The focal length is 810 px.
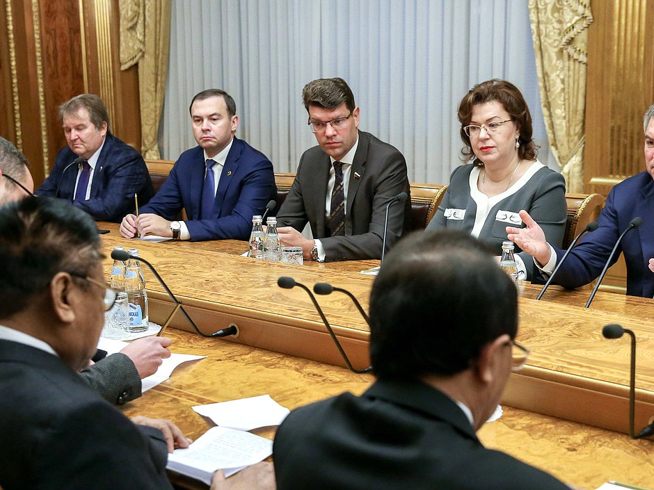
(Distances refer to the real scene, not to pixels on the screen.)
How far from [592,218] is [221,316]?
8.50 feet

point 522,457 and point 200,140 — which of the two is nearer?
point 522,457

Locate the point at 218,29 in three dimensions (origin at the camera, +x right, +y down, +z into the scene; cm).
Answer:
(-85, -169, 639)

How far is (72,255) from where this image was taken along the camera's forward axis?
4.13ft

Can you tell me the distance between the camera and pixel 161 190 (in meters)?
4.49

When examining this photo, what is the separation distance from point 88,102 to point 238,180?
1146 mm

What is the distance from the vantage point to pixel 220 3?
6341 millimetres

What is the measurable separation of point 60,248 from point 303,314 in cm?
96

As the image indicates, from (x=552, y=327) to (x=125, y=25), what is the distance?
5517 mm

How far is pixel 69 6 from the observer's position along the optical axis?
700 cm

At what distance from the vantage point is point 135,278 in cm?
254

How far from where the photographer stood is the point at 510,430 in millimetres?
1574

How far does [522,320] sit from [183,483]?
3.24 feet

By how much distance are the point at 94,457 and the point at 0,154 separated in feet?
4.73

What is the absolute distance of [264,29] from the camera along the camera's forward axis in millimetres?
6107

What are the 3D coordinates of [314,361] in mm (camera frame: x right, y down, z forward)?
(-32, 293, 2053)

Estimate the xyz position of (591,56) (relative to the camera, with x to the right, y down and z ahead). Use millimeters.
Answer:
(1481, -1058, 4519)

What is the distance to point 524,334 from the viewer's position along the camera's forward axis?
1.93 meters

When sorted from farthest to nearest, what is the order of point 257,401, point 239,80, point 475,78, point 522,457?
point 239,80, point 475,78, point 257,401, point 522,457

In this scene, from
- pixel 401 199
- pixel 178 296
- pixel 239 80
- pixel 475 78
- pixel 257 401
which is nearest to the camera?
pixel 257 401

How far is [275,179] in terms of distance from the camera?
4.48 m

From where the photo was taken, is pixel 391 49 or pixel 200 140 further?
pixel 391 49

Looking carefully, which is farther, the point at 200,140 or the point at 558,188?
the point at 200,140
